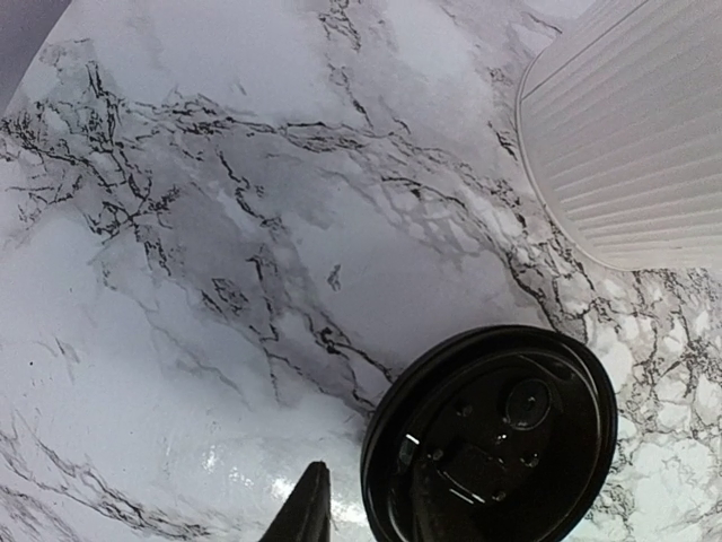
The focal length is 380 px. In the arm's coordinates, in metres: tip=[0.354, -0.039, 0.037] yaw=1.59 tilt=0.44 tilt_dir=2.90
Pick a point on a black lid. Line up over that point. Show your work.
Black lid: at (492, 437)
Going straight down, the gripper lands at: (366, 456)
Error right in the image ≈ 0.041 m
Error up in the image ≈ 0.000 m
Image right, in the arm's axes = (cos(yaw), sin(yaw)) = (cos(1.59), sin(1.59)) = (-0.019, 1.000)
Image up, in the arm's axes = (-sin(yaw), cos(yaw)) = (-1.000, -0.019)
Move = error right × image right + error up × image up = 0.041 × (-0.019, 1.000) + 0.000 × (-1.000, -0.019) = (-0.001, 0.041) m
Goal = tip + move = (0.354, -0.039) + (-0.001, 0.041) = (0.353, 0.002) m
Length of the move = √((-0.001)² + 0.041²) = 0.041 m
Lined up to begin with (within 0.02 m)? 0.041 ≥ 0.02, so no
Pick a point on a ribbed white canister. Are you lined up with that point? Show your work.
Ribbed white canister: at (621, 101)
Going straight down, the gripper lands at: (366, 456)
Error right in the image ≈ 0.064 m
Error up in the image ≈ 0.097 m
Image right, in the arm's axes = (cos(yaw), sin(yaw)) = (cos(1.59), sin(1.59)) = (-0.019, 1.000)
Image up, in the arm's axes = (-sin(yaw), cos(yaw)) = (-1.000, -0.019)
Move = error right × image right + error up × image up = 0.064 × (-0.019, 1.000) + 0.097 × (-1.000, -0.019) = (-0.098, 0.062) m
Goal = tip + move = (0.354, -0.039) + (-0.098, 0.062) = (0.256, 0.023) m
Length of the move = √((-0.098)² + 0.062²) = 0.116 m
Lined up (within 0.02 m)? 0.116 ≥ 0.02, so no
